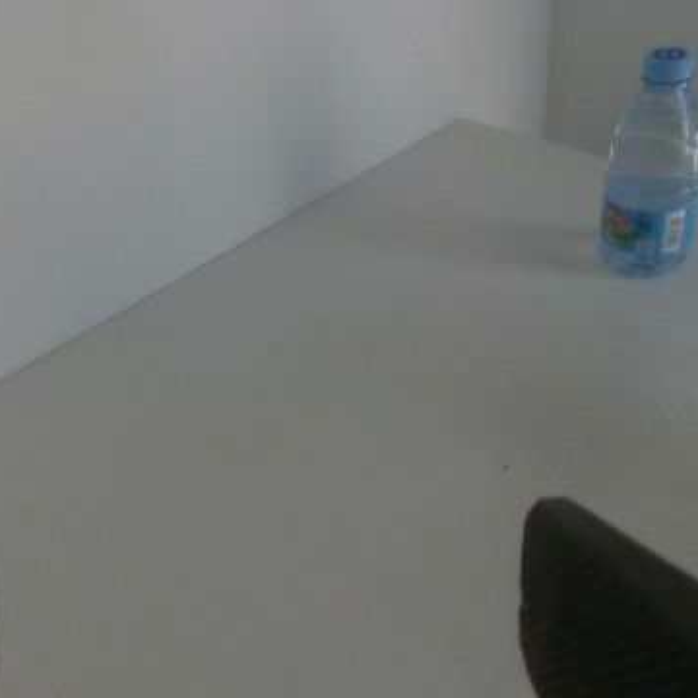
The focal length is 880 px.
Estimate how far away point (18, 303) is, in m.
0.69
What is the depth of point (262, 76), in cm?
74.5
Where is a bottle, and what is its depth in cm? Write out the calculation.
Pixel: (652, 187)
Edges: (643, 276), (664, 46)
Apparent size = √((664 − 643)² + (276 − 46)²) = 231 px
Actual size ≈ 16.4 cm
Distance = focal length × actual size / apparent size = 880 × 16.4 / 231 = 62.5 cm
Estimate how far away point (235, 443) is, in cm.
61.1
